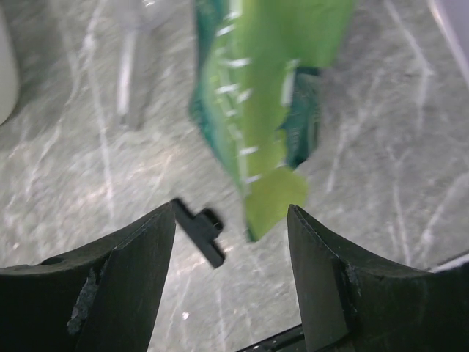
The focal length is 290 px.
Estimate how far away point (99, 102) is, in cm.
35.3
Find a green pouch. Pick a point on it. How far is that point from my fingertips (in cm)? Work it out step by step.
Where the fingertips would meet: pixel (229, 210), depth ≈ 14.9 cm
Green pouch: pixel (253, 88), depth ≈ 16.0 cm
Forward = object depth − fingertip depth = 16.0 − 14.9 = 1.1 cm
Right of the fingertips ≈ 1.3 cm
Down from the fingertips ≈ -6.6 cm
Distance = √(forward² + right² + down²) = √(1.1² + 1.3² + (-6.6)²) = 6.8 cm
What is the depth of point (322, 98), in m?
0.336
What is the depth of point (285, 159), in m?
0.192
